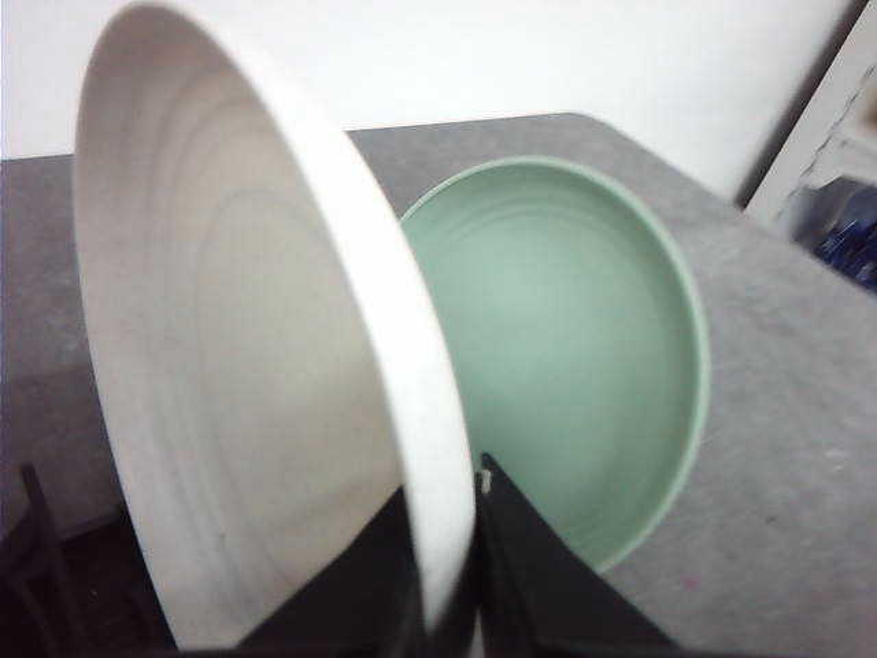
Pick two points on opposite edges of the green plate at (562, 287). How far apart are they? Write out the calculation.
Physical size ≈ 18.5 cm
Edge pixels: (519, 158), (635, 545)
Apparent size = √((635 − 519)² + (545 − 158)²) = 404 px
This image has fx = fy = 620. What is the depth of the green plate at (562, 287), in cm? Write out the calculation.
Distance from the camera = focal length × physical size ÷ apparent size = 620 × 18.5 ÷ 404 = 28.4 cm
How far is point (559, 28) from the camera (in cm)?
78.2
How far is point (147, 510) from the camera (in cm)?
23.0
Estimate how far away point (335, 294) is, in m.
0.150
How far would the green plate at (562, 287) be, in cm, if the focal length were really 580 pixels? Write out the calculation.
Distance from the camera = focal length × physical size ÷ apparent size = 580 × 18.5 ÷ 404 = 26.6 cm
